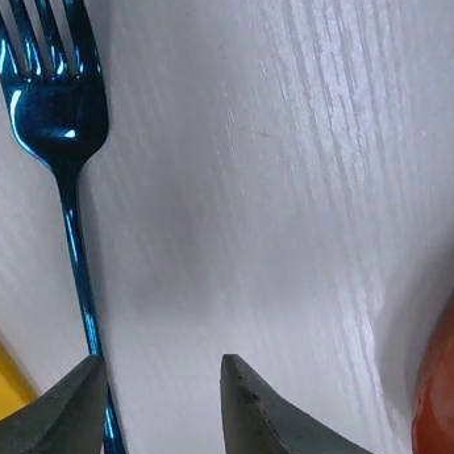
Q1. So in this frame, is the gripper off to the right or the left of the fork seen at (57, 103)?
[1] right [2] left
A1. [1] right

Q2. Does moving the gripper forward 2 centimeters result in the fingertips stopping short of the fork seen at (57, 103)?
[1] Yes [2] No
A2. [1] Yes

